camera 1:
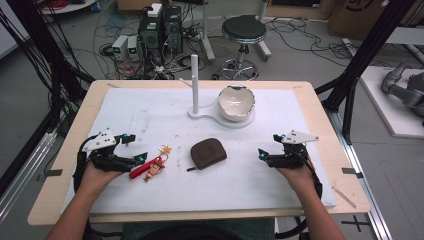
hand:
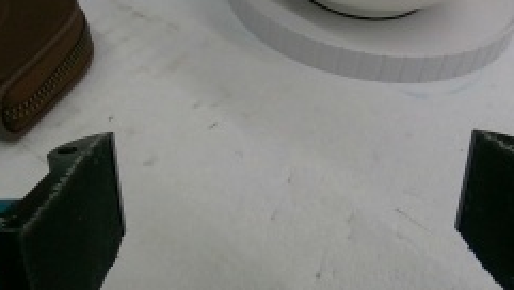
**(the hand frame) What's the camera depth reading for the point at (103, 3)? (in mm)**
262mm

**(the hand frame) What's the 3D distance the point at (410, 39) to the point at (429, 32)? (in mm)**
13mm

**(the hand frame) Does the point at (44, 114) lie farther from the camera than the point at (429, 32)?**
no

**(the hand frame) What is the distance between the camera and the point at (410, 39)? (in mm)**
230mm

